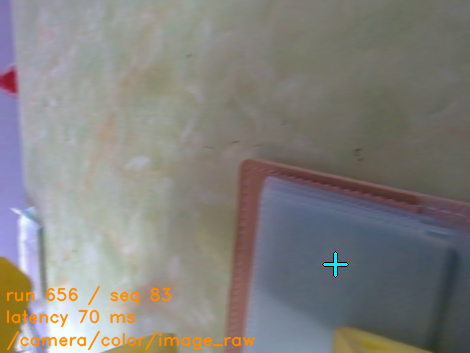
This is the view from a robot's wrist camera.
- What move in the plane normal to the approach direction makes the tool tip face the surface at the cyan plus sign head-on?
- Right by 23 millimetres, up by 17 millimetres.
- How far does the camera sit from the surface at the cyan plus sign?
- 99 millimetres.
